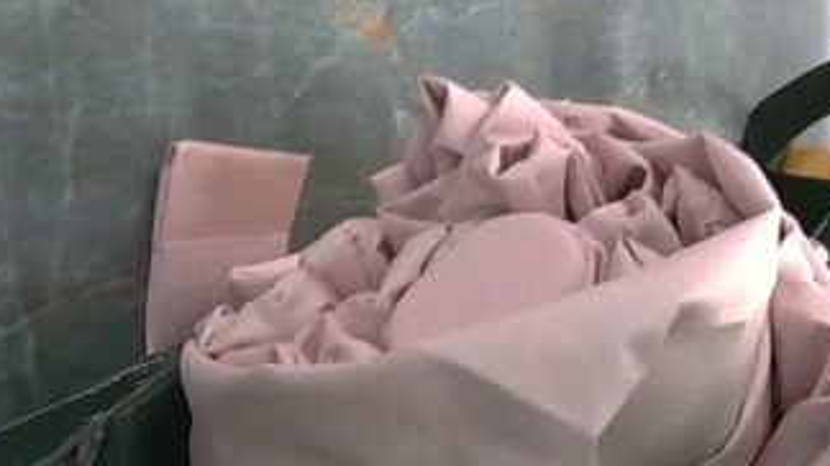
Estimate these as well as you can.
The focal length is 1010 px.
Question: Is the pink fabric at (x=523, y=431) closer to the camera than the narrow pink strap at (x=226, y=200)? Answer closer if so, farther if not.
Answer: Closer.

Question: If the robot picked up the pink fabric at (x=523, y=431), which way would it have to carry it in the image to reach the narrow pink strap at (x=226, y=200), down or up?
Answer: Up.

Question: Measured against the pink fabric at (x=523, y=431), does the narrow pink strap at (x=226, y=200) sit left or right in the frame?
Answer: Left.

